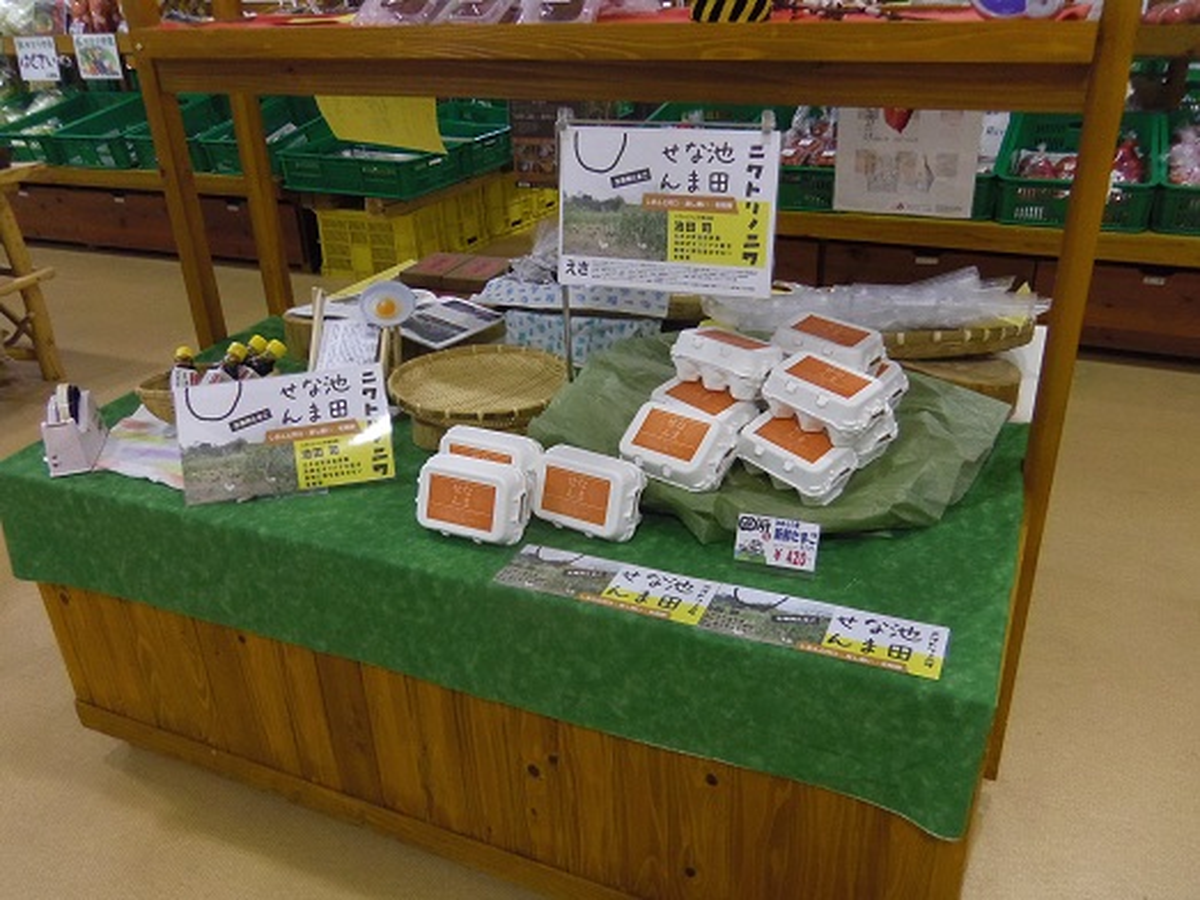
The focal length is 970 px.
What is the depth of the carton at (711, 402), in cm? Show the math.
Edge pixels: (658, 386), (753, 420)
Real span ≈ 15.1 cm
Span in pixels = √((753 - 658)² + (420 - 386)²) = 101 px
Distance from the camera = focal length × real span / span in pixels = 970 × 15.1 / 101 = 145.0 cm
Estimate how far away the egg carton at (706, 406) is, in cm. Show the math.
Edge pixels: (658, 386), (753, 420)
Real span ≈ 15.1 cm
Span in pixels = √((753 - 658)² + (420 - 386)²) = 101 px
Distance from the camera = focal length × real span / span in pixels = 970 × 15.1 / 101 = 145.0 cm
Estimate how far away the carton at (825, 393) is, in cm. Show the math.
Edge pixels: (770, 371), (876, 420)
Real span ≈ 15.8 cm
Span in pixels = √((876 - 770)² + (420 - 371)²) = 117 px
Distance from the camera = focal length × real span / span in pixels = 970 × 15.8 / 117 = 131.0 cm
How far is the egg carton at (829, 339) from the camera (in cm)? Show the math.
Edge pixels: (775, 332), (887, 357)
Real span ≈ 17.1 cm
Span in pixels = √((887 - 775)² + (357 - 332)²) = 115 px
Distance from the camera = focal length × real span / span in pixels = 970 × 17.1 / 115 = 144.2 cm
